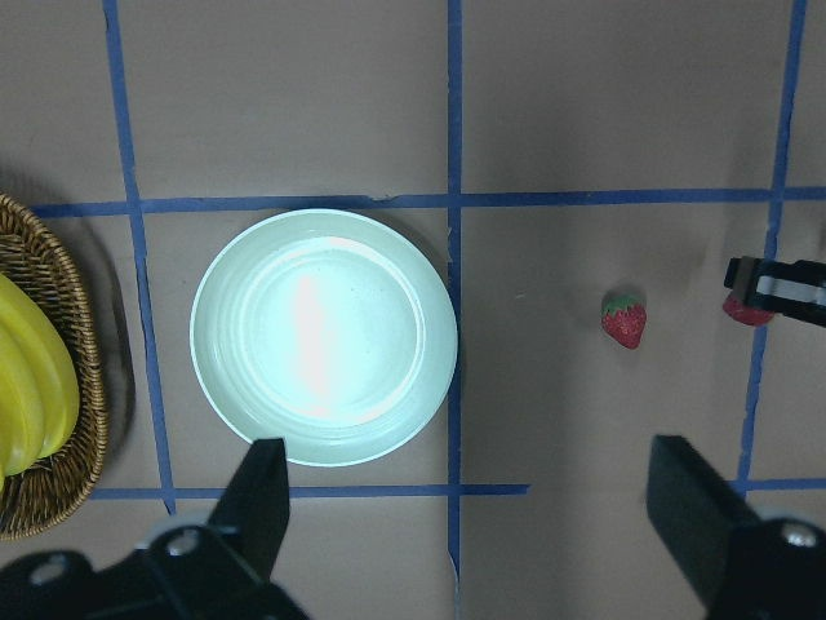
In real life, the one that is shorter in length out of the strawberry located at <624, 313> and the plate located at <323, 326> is the strawberry.
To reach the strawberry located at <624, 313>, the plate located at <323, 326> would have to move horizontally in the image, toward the right.
